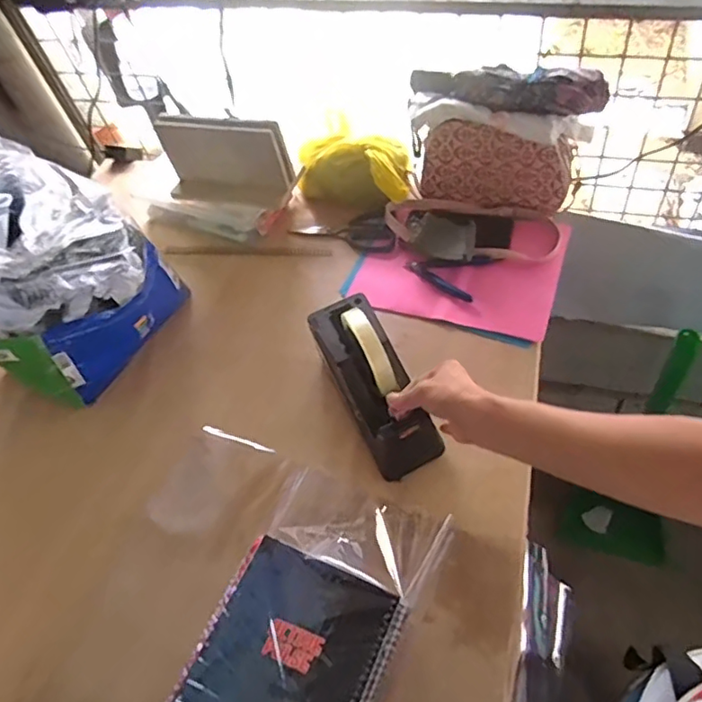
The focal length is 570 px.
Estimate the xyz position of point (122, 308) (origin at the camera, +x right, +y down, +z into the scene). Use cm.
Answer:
(-27.6, -5.4, 72.7)

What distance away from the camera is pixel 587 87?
714 millimetres

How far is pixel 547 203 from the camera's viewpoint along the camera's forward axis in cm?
84.8

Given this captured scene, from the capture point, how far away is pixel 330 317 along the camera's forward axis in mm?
696

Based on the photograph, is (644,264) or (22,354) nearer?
(22,354)

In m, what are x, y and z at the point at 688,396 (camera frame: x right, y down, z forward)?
(0.748, 0.101, 1.218)

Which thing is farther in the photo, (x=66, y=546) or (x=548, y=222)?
(x=548, y=222)

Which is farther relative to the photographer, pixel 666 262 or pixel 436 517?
pixel 666 262

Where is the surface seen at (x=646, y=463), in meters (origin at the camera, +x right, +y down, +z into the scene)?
(0.225, 0.085, 0.425)

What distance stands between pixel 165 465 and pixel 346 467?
0.776ft

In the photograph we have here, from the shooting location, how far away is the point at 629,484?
0.437 m

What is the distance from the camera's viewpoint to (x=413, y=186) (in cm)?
92.6

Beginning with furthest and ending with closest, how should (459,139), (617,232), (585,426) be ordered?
(617,232)
(459,139)
(585,426)

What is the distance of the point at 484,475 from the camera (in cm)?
63.1

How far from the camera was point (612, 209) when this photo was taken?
3.153 feet

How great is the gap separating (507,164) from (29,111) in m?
0.855

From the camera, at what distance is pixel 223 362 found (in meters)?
0.791

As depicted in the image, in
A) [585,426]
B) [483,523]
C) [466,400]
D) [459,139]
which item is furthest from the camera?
[459,139]

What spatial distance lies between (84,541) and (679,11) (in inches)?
38.60

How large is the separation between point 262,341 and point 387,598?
377mm

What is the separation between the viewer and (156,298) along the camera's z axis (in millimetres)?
803

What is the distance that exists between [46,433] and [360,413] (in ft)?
1.462

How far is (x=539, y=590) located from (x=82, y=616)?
49.2 centimetres
